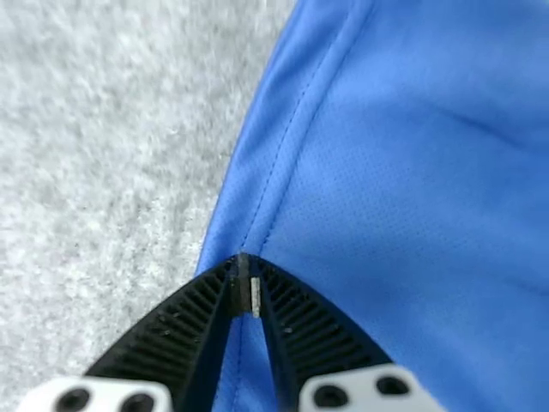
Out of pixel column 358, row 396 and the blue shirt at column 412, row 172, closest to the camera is pixel column 358, row 396.
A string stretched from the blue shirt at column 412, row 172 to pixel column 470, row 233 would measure twenty-seven millimetres.
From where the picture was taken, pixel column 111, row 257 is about one hundred thirty millimetres away.
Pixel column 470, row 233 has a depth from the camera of one hundred twenty millimetres.
